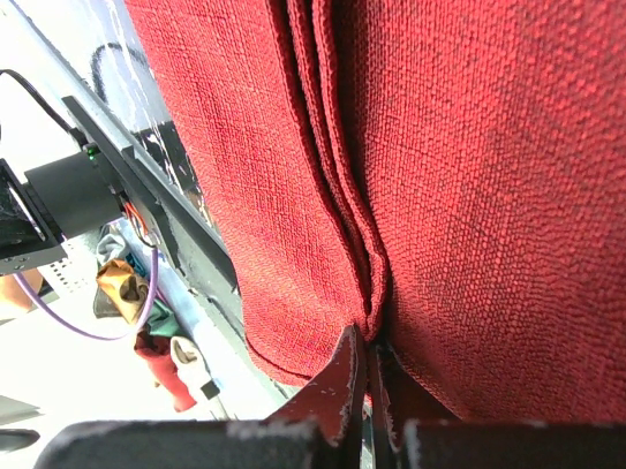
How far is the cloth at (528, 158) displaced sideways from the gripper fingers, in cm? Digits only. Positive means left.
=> -2.5
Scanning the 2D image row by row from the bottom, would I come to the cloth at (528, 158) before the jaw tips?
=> no
